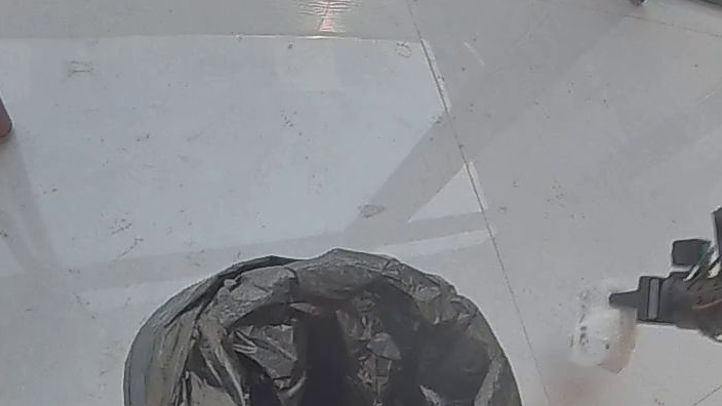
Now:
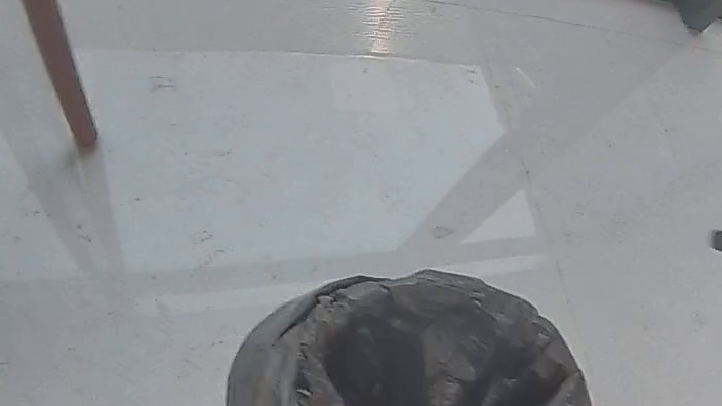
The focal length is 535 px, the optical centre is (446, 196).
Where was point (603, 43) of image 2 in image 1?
[542, 14]
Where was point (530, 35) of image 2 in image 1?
[466, 7]
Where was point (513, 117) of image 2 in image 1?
[448, 90]
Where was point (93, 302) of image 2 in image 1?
[14, 299]
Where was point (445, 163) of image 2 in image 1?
[377, 139]
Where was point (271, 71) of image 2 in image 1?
[193, 50]
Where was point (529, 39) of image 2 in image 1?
[465, 11]
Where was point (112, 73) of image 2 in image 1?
[29, 59]
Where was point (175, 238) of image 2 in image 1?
[96, 228]
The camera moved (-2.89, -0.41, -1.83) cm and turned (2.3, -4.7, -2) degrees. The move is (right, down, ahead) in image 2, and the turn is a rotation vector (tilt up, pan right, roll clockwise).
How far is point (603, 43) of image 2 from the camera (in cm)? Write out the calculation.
Match in image 1: (542, 14)
Lens distortion: too large to triangulate
Depth ≈ 100.1 cm
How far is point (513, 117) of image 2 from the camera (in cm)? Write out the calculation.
Match in image 1: (448, 90)
Lens distortion: small
Corrected for the turn = (448, 90) rotated by (-2.3, 4.7, 2) degrees = (495, 113)
Shift in x = 495 - 513 = -18 px
Pixels from centre = 495 - 446 = 49 px
Depth = (focal length · move right - pixels from centre · move ahead) / shift = (535 · (-2.89) - 49 · (-1.83)) / (-18) = (-1546.15 - (-89.67)) / (-18) = -1456.48 / (-18) = 80.9 cm
